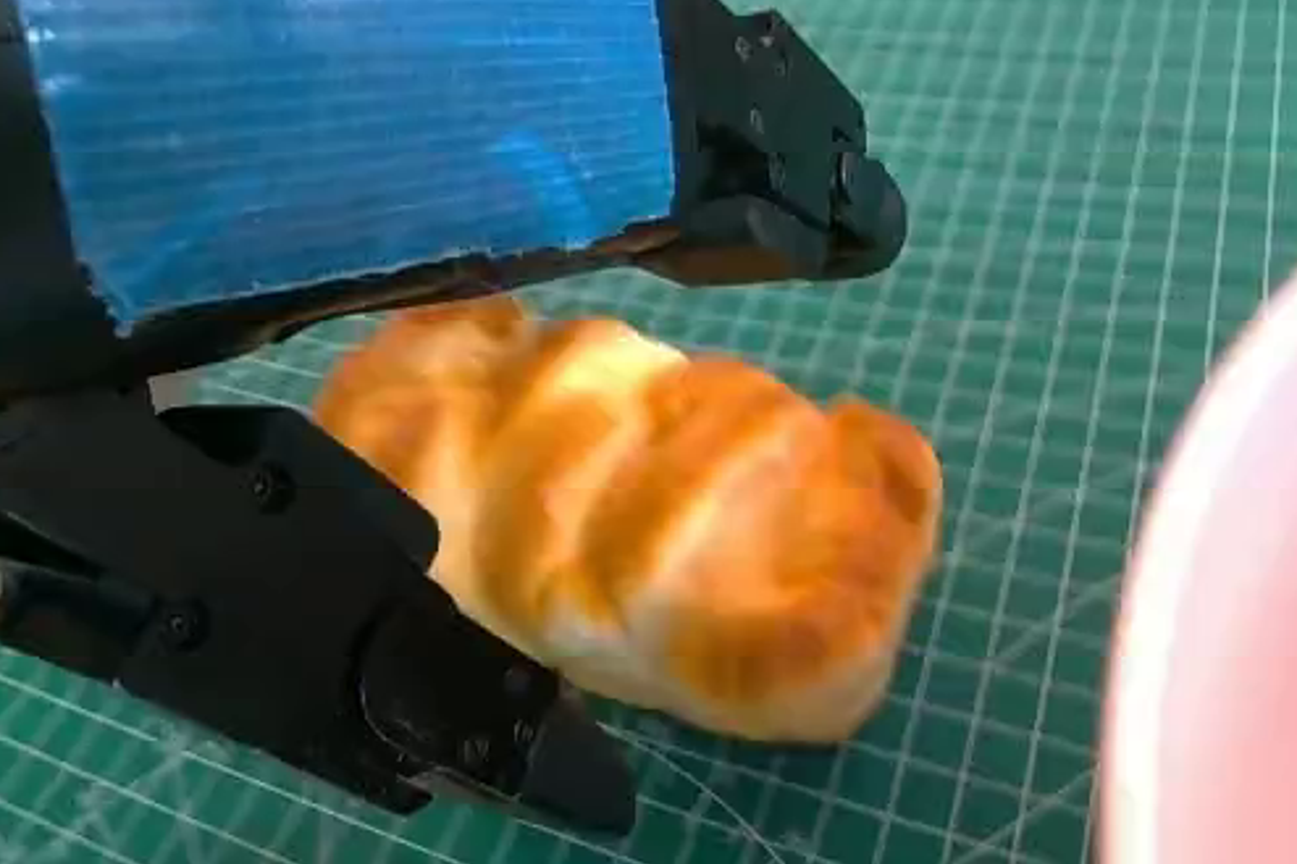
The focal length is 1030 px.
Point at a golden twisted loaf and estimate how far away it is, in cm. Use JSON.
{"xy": [707, 542], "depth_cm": 14.5}
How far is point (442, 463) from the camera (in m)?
0.17
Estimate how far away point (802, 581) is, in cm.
14.3
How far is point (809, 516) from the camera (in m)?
0.15
